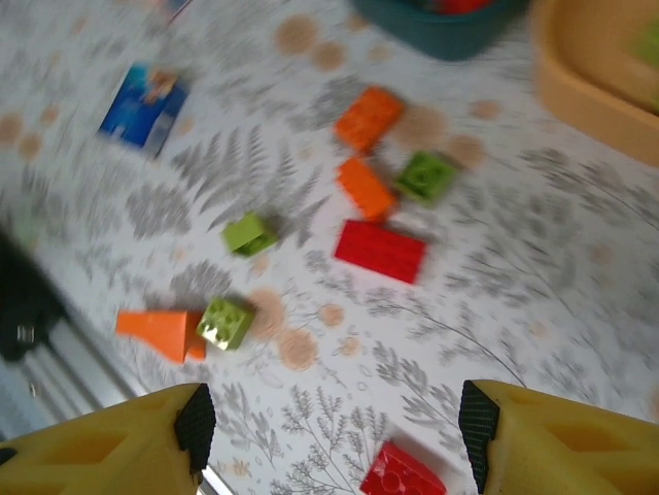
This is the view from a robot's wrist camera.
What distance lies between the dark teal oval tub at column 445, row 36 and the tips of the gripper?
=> 0.276 m
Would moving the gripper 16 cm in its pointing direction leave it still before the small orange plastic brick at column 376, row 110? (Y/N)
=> Y
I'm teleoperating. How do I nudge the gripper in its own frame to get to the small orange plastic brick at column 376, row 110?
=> right 0.035 m, then up 0.036 m, then forward 0.257 m
